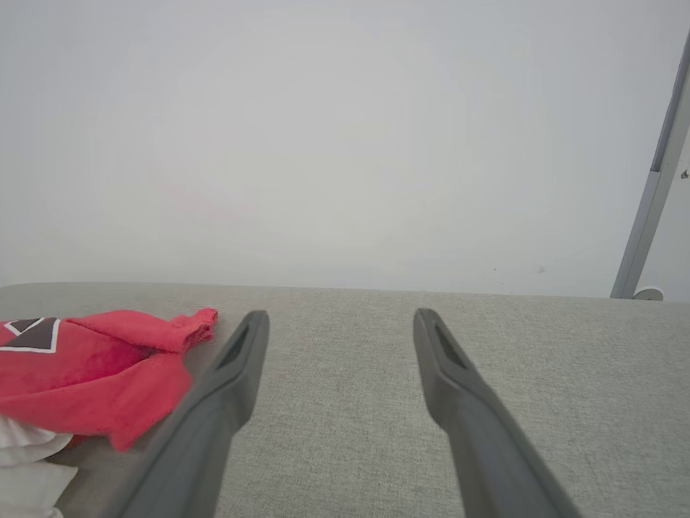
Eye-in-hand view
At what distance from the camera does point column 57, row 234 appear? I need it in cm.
62.6 cm

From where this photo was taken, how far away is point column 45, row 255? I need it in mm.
650 mm

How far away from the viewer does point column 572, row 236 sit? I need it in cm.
51.4 cm

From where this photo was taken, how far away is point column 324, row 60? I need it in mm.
460 mm

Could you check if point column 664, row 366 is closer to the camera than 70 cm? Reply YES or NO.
YES

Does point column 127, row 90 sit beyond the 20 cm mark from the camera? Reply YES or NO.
YES

